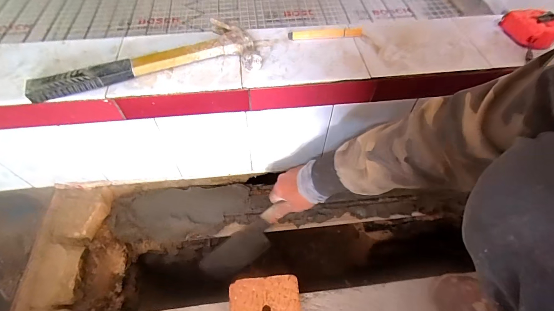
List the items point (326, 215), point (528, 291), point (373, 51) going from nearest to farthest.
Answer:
point (528, 291)
point (373, 51)
point (326, 215)

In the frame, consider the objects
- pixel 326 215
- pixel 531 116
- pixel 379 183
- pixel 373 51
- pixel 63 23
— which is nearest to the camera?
pixel 531 116

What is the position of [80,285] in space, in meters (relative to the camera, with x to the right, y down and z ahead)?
(-0.372, 0.246, 0.572)

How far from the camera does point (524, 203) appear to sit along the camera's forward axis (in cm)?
18.8

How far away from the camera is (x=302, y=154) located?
0.63m

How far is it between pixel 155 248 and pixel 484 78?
0.73 m

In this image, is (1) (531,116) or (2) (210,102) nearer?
(1) (531,116)

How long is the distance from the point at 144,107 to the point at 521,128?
471mm

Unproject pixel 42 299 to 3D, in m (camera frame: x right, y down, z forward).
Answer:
(-0.408, 0.252, 0.526)

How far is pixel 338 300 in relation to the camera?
1.684 ft

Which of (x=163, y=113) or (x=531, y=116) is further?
(x=163, y=113)

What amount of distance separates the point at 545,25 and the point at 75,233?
927 mm

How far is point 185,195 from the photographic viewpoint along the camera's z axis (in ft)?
2.27

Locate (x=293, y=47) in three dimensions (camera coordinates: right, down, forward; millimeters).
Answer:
(29, -188, 524)

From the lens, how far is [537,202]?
0.594ft

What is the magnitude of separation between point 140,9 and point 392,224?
8.007ft

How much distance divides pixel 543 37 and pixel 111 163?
32.41 inches

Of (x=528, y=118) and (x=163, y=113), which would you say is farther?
(x=163, y=113)

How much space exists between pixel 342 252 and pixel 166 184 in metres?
0.63

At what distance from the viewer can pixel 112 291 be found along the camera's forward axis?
596mm

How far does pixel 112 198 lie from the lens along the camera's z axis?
67.3 centimetres

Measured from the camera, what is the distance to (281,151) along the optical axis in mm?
627

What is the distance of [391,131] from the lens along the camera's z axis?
0.43m
